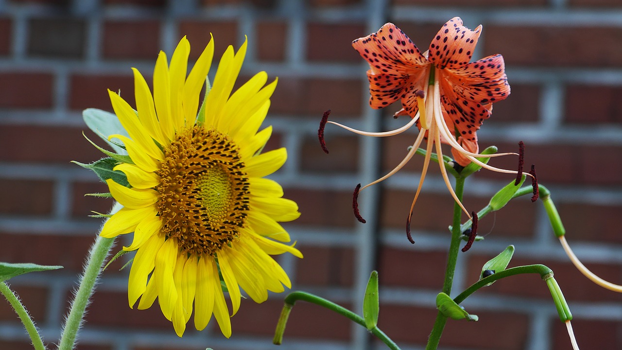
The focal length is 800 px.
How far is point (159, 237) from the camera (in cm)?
38.7
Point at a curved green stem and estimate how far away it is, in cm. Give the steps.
Pixel: (328, 306)
Endpoints: (283, 307), (399, 347)
Apparent size = √((399 - 283)² + (347 - 307)²) = 123 px
Physical size ≈ 5.7 cm
Distance from the camera = focal length × physical size / apparent size = 800 × 5.7 / 123 = 37.1 cm
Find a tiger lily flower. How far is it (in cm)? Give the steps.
Pixel: (435, 91)
Endpoints: (388, 24), (500, 172)
Apparent size = √((500 - 388)² + (172 - 24)²) = 186 px
Physical size ≈ 9.1 cm
Distance from the camera = focal length × physical size / apparent size = 800 × 9.1 / 186 = 39.1 cm
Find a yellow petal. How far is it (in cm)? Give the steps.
Pixel: (179, 81)
Endpoints: (175, 129), (183, 37)
Apparent size = √((183 - 175)² + (129 - 37)²) = 92 px
Physical size ≈ 4.4 cm
Distance from the camera = focal length × physical size / apparent size = 800 × 4.4 / 92 = 38.3 cm
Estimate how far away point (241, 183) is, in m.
0.433
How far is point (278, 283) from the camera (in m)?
0.410
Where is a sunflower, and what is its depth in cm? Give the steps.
Pixel: (199, 192)
Endpoints: (184, 37), (204, 326)
Apparent size = √((204 - 184)² + (326 - 37)²) = 290 px
Physical size ≈ 14.7 cm
Distance from the camera = focal length × physical size / apparent size = 800 × 14.7 / 290 = 40.6 cm
